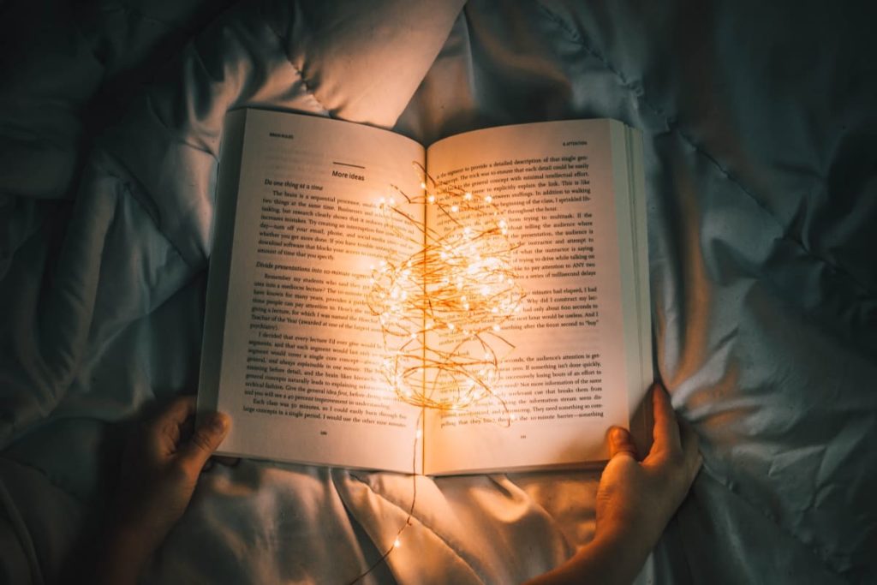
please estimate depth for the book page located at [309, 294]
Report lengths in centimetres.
70.5 centimetres

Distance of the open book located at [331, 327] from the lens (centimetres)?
70.3 centimetres

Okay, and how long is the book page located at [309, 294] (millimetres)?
213 millimetres

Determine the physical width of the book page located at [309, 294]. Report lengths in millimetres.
129 millimetres

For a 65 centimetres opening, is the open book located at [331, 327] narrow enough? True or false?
True

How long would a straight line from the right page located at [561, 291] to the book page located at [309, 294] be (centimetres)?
15.7 centimetres

